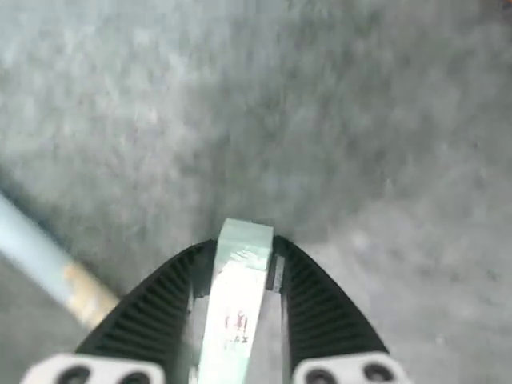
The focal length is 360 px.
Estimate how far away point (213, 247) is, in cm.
11.9
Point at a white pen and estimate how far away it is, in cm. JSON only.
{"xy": [47, 268], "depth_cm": 12.1}
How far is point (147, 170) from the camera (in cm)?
11.6
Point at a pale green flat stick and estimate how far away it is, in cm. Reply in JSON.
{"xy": [239, 276], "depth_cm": 11.3}
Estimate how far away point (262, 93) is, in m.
0.11
